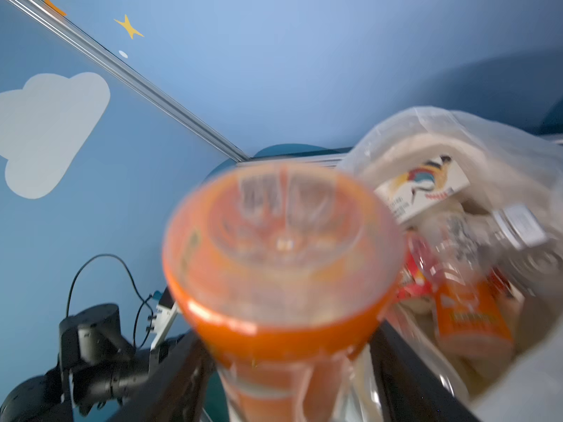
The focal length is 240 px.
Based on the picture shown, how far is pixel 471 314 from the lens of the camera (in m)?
0.199

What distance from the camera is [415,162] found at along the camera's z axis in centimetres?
26.0

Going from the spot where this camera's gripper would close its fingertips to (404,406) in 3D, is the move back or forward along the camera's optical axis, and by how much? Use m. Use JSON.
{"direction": "back", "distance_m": 0.022}

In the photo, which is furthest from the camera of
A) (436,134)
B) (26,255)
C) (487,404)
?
(26,255)

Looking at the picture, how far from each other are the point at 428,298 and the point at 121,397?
439mm

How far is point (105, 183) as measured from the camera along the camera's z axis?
0.627 metres

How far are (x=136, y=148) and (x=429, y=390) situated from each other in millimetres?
781

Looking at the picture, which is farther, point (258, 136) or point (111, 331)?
point (258, 136)

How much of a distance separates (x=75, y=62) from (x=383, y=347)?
814mm

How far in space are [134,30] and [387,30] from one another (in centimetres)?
47.8

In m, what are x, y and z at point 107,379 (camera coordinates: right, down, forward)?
(-0.254, 0.229, 0.357)

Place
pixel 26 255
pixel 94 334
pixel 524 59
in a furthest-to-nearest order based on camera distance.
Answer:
pixel 26 255, pixel 94 334, pixel 524 59

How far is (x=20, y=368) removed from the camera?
0.566 metres

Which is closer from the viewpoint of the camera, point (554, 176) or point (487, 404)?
point (487, 404)

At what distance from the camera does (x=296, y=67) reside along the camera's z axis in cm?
41.3

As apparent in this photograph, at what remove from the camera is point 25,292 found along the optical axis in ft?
1.815

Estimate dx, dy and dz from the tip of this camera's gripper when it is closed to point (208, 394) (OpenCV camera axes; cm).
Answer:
(-8.6, 14.7, 18.1)

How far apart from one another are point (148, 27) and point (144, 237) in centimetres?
49.6

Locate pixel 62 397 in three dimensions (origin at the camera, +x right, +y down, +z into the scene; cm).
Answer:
(-29.1, 23.1, 32.9)

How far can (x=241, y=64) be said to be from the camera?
1.478ft

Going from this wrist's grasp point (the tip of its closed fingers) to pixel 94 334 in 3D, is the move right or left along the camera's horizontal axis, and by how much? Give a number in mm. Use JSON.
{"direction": "left", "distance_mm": 273}

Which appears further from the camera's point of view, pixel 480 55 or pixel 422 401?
pixel 480 55

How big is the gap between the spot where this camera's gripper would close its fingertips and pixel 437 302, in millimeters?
193

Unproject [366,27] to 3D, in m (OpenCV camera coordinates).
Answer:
(0.115, -0.232, 0.310)

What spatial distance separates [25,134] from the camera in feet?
1.729

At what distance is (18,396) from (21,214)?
1.305 feet

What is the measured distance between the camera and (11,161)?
0.518 m
